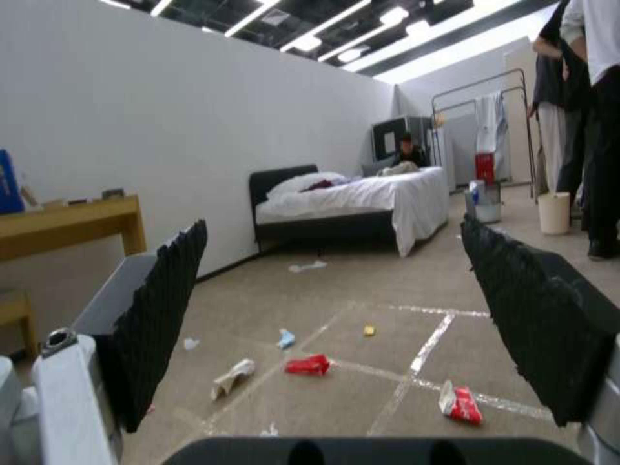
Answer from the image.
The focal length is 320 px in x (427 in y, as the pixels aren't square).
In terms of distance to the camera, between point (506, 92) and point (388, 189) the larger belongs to point (506, 92).
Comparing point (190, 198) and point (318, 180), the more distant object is point (318, 180).
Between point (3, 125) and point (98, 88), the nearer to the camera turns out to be point (3, 125).
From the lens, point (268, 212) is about 3.83 metres away.
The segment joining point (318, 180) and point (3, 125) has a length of 2.88 metres.
